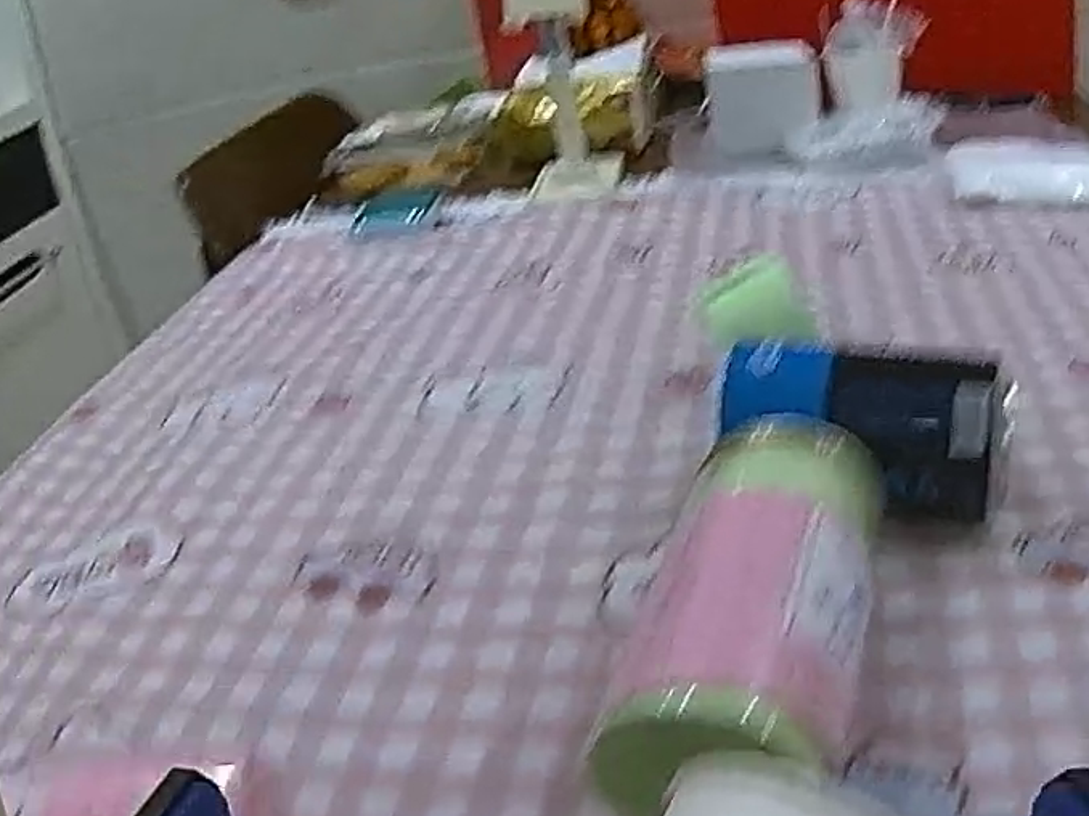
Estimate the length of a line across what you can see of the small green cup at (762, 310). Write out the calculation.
Real span ≈ 4.8 cm
Opposite edges: (713, 339), (799, 289)
Span in the image = √((799 - 713)² + (339 - 289)²) = 99 px
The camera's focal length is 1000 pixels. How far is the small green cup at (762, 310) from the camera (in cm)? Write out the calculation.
Distance from the camera = focal length · real span / span in the image = 1000 · 4.8 / 99 = 48.5 cm
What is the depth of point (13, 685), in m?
0.369
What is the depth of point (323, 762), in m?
0.322
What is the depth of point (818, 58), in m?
1.008
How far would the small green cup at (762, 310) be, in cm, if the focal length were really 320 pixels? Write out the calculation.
Distance from the camera = focal length · real span / span in the image = 320 · 4.8 / 99 = 15.5 cm
